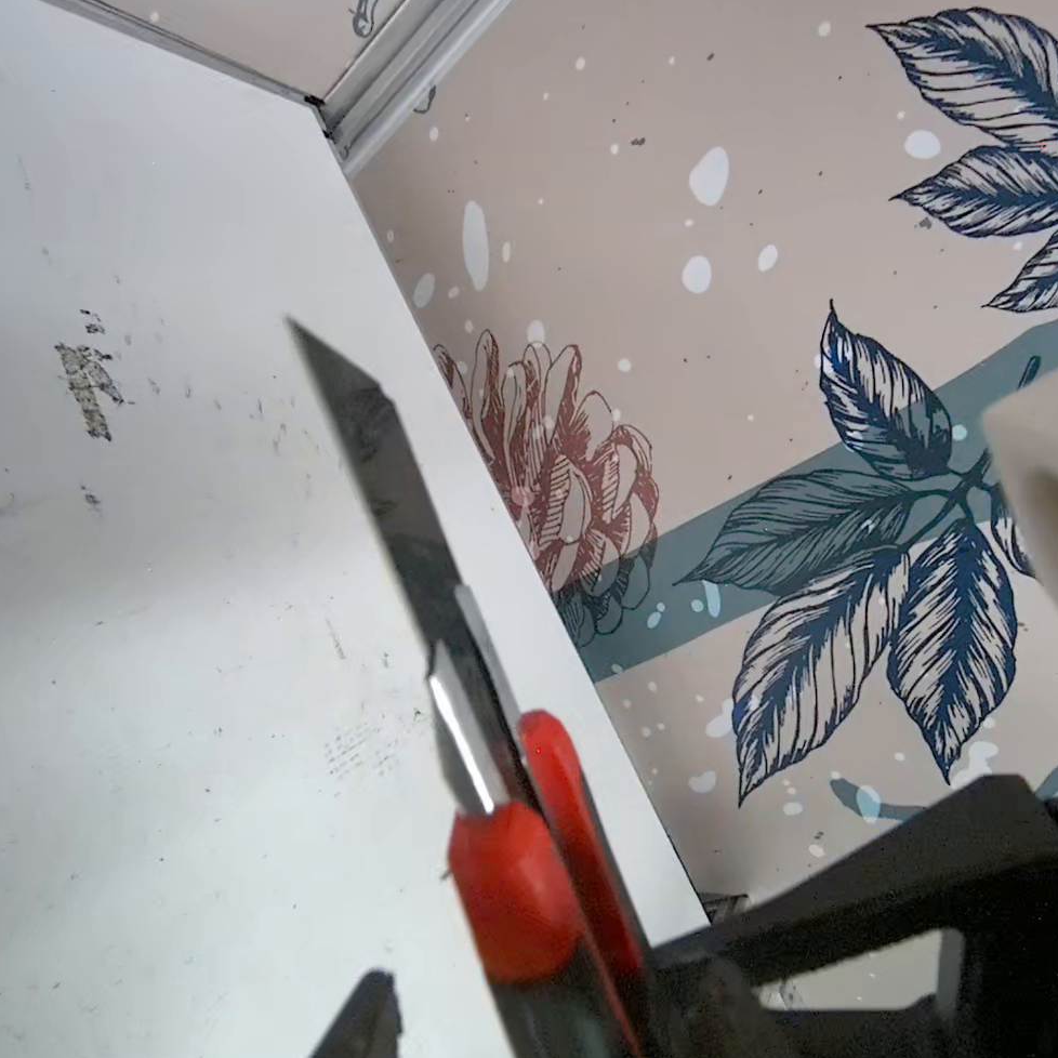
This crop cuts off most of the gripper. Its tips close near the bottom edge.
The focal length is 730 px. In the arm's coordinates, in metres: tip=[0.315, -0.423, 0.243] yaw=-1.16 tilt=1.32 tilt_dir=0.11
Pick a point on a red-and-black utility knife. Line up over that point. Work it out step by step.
Red-and-black utility knife: pixel (514, 880)
Spot straight below the gripper: (540, 1000)
Error right in the picture ≈ -0.018 m
Error up in the picture ≈ 0.007 m
Picture right, in the arm's axes = (cos(yaw), sin(yaw)) = (cos(-1.16), sin(-1.16)) = (0.399, -0.917)
Picture up, in the arm's axes = (-sin(yaw), cos(yaw)) = (0.917, 0.399)
Move = error right · picture right + error up · picture up = -0.018 · (0.399, -0.917) + 0.007 · (0.917, 0.399) = (-0.001, 0.019) m
Goal = tip + move = (0.315, -0.423) + (-0.001, 0.019) = (0.314, -0.404) m
Length of the move = √((-0.001)² + 0.019²) = 0.019 m
Lined up before the move (within 0.02 m)? 0.019 < 0.02, so yes
